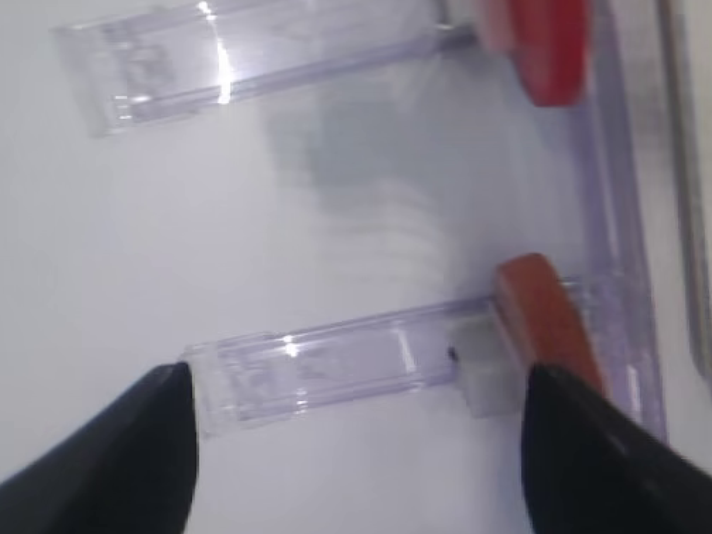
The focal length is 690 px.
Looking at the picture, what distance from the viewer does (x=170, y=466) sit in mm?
105

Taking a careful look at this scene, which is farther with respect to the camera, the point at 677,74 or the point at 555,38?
the point at 677,74

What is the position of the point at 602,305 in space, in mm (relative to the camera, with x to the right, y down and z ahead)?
(97, 15, 275)

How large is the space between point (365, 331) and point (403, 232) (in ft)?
0.144

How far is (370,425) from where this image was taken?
29.5 cm

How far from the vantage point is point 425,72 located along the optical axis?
244 millimetres

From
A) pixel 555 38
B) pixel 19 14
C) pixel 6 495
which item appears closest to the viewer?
pixel 6 495

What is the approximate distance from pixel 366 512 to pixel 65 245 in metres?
0.169

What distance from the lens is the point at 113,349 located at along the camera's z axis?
283 millimetres

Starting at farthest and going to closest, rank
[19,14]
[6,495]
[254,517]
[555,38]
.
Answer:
[254,517] → [19,14] → [555,38] → [6,495]

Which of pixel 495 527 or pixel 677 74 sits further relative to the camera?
pixel 495 527

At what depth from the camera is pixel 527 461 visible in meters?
0.118

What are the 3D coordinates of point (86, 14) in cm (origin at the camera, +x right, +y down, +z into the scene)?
(-9.3, -8.7, 23.7)

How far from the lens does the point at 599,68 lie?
24.3 cm

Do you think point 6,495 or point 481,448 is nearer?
point 6,495

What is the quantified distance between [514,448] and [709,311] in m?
0.096

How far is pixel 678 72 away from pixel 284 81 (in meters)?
0.139

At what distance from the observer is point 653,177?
25.6 centimetres

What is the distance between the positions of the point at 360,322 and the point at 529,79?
0.124m

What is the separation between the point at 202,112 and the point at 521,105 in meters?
0.116

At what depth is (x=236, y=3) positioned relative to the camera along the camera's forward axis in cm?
23.6

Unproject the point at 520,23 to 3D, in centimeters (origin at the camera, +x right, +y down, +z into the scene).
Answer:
(4.5, -6.6, 18.6)

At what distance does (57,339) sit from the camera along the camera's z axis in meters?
0.282
